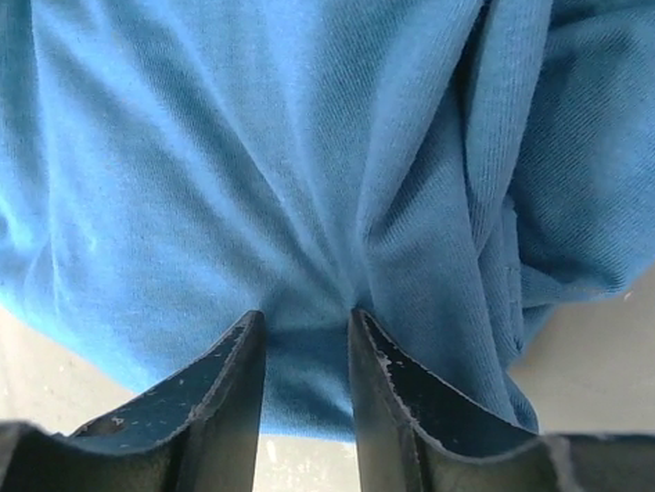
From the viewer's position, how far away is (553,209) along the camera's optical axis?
0.373ft

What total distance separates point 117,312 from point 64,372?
120 millimetres

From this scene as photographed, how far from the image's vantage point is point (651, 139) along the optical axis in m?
0.10

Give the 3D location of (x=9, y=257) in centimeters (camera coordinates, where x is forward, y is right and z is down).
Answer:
(18.8, -11.2, 0.4)

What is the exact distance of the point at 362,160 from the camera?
0.389 feet

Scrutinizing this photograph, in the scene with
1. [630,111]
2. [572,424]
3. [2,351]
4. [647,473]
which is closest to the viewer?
[647,473]

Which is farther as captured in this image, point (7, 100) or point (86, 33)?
point (7, 100)

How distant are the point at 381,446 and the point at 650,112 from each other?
0.255ft

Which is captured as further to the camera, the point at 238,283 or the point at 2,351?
the point at 2,351

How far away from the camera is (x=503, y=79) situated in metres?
0.10

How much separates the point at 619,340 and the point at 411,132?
71 mm

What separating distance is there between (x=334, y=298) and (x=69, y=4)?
112 mm

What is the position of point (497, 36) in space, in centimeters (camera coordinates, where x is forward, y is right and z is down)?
(9.9, 3.1, -3.8)

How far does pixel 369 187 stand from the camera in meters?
0.11

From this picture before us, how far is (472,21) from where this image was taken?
0.10 meters

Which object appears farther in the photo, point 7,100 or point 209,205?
point 7,100

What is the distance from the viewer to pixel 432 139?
0.11 metres

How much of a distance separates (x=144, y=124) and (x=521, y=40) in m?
0.10

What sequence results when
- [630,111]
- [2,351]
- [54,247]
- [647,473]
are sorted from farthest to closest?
1. [2,351]
2. [54,247]
3. [630,111]
4. [647,473]

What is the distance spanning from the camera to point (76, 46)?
153 millimetres

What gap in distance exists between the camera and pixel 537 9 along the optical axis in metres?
0.10

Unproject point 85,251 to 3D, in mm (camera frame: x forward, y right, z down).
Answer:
(162, -73, 2)
